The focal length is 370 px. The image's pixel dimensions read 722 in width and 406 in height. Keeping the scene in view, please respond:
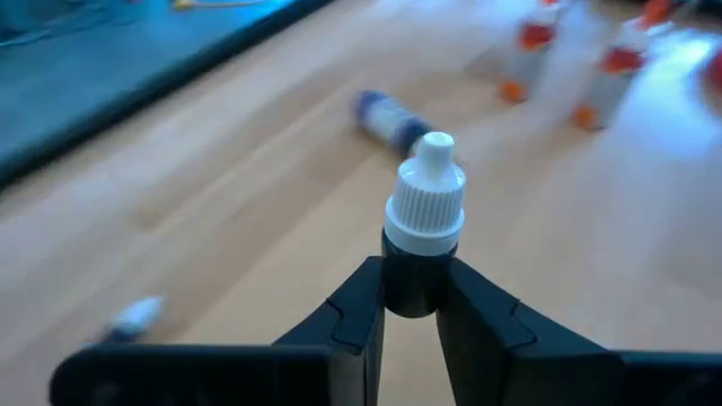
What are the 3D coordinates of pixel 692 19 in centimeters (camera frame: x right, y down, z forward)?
(43.6, -24.9, 48.2)

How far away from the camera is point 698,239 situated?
28.4 centimetres

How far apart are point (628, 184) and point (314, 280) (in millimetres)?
285

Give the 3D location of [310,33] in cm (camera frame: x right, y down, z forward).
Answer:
(-7.1, -23.1, 48.4)

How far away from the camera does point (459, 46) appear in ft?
1.500

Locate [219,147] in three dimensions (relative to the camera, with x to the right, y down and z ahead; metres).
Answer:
(-0.143, -0.059, 0.359)

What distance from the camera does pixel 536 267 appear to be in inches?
10.79

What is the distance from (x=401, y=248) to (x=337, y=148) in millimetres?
279

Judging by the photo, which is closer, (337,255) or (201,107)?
(337,255)

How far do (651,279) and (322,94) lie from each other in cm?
34.3

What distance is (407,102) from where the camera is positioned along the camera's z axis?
0.393 m

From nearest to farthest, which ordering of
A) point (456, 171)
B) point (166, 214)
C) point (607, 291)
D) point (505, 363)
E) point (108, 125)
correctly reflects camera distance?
1. point (505, 363)
2. point (456, 171)
3. point (607, 291)
4. point (166, 214)
5. point (108, 125)

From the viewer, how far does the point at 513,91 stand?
1.250 ft

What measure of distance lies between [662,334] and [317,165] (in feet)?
0.954

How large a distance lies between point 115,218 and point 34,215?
0.073 meters

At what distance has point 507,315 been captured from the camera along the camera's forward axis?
0.067 m

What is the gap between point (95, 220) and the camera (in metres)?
0.309

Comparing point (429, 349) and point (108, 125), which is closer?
point (429, 349)

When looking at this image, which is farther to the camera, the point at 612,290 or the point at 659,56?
the point at 659,56

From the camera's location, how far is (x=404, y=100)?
1.296ft

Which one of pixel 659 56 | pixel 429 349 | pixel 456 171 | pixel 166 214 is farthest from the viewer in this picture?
pixel 659 56

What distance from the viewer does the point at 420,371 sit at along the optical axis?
0.232m

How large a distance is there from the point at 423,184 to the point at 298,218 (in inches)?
9.39
